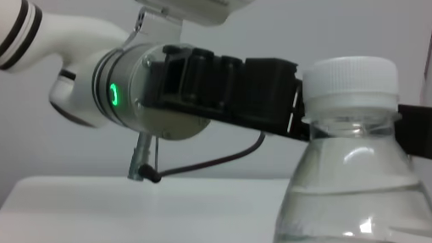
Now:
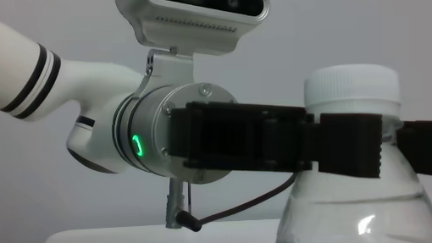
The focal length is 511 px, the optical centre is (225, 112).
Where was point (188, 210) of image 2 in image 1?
[153, 165]
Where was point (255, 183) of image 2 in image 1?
[220, 143]
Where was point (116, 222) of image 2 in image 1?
[84, 170]
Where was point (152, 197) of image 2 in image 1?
[120, 149]
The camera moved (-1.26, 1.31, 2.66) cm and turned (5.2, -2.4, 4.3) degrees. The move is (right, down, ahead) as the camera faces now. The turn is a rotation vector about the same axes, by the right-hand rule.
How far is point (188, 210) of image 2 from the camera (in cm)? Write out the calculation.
In image 1: (153, 165)
Lens distortion: small
Corrected for the turn = (153, 165) rotated by (-5.2, 2.4, -4.3) degrees = (180, 217)
Parallax in x = 180 - 188 = -8 px, too small to triangulate
Depth ≈ 75.1 cm
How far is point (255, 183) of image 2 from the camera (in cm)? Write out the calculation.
In image 1: (220, 143)
Lens distortion: small
Corrected for the turn = (220, 143) rotated by (-5.2, 2.4, -4.3) degrees = (246, 189)
Parallax in x = 246 - 255 = -9 px, too small to triangulate
Depth ≈ 75.0 cm
